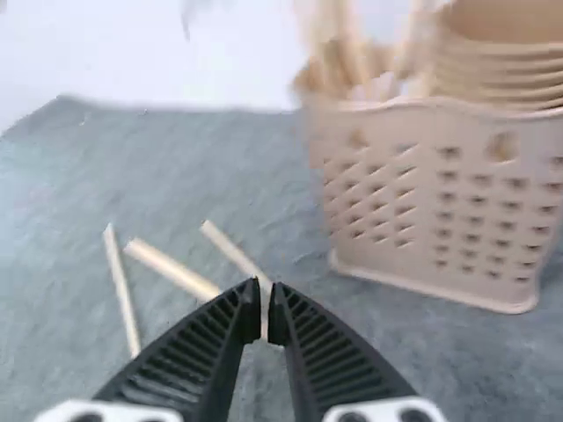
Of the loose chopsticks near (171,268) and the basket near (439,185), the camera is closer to the basket.
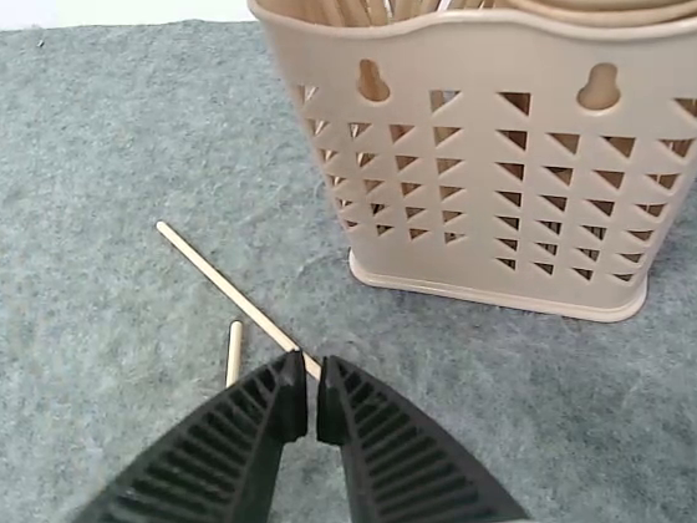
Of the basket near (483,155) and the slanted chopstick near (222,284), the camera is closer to the basket.
